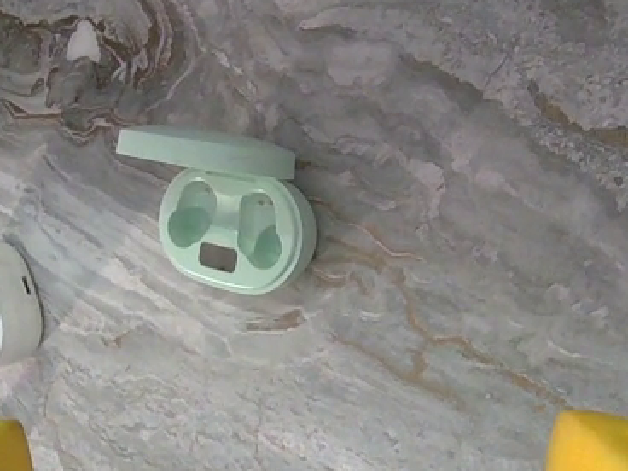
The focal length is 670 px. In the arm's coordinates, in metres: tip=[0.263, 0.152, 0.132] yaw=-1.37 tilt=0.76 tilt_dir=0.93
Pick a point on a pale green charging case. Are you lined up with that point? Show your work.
Pale green charging case: pixel (236, 224)
Where the gripper would land if it went straight down: (504, 347)
Error right in the picture ≈ -0.079 m
Error up in the picture ≈ 0.039 m
Picture right, in the arm's axes = (cos(yaw), sin(yaw)) = (cos(-1.37), sin(-1.37)) = (0.199, -0.980)
Picture up, in the arm's axes = (-sin(yaw), cos(yaw)) = (0.980, 0.199)
Move = error right × picture right + error up × picture up = -0.079 × (0.199, -0.980) + 0.039 × (0.980, 0.199) = (0.022, 0.085) m
Target = tip + move = (0.263, 0.152) + (0.022, 0.085) = (0.285, 0.237) m
Distance to move = √(0.022² + 0.085²) = 0.088 m
Lined up (within 0.02 m)? 0.088 ≥ 0.02, so no
